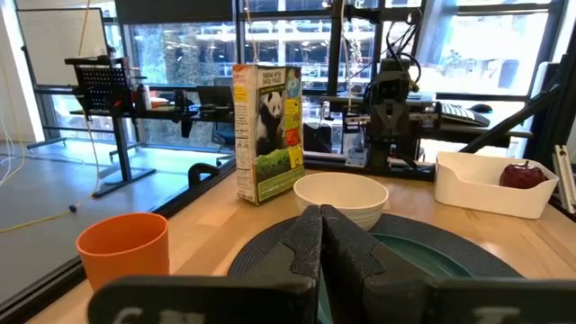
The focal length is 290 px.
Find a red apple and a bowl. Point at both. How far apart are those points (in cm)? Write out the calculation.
Red apple: pixel (523, 175), depth ≈ 55.1 cm
Bowl: pixel (345, 190), depth ≈ 54.2 cm
Gap in the image plane ≈ 34.5 cm
Depth gap = 55.1 − 54.2 = 0.9 cm
Distance = √(gap in the image plane² + depth gap²) = √(34.5² + 0.9²) = 34.5 cm
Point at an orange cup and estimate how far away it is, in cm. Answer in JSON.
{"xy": [124, 256], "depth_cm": 25.3}
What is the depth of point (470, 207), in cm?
57.4
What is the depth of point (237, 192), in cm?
64.1
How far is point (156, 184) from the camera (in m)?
2.98
